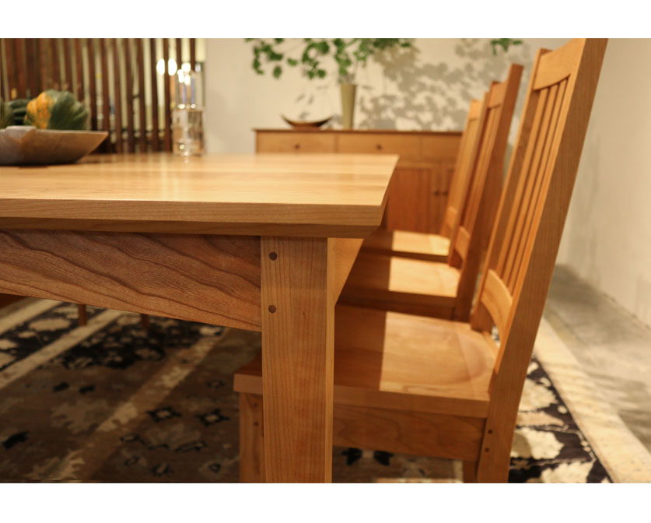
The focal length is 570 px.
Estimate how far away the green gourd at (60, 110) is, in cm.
123.2
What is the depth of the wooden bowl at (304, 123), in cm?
349.6
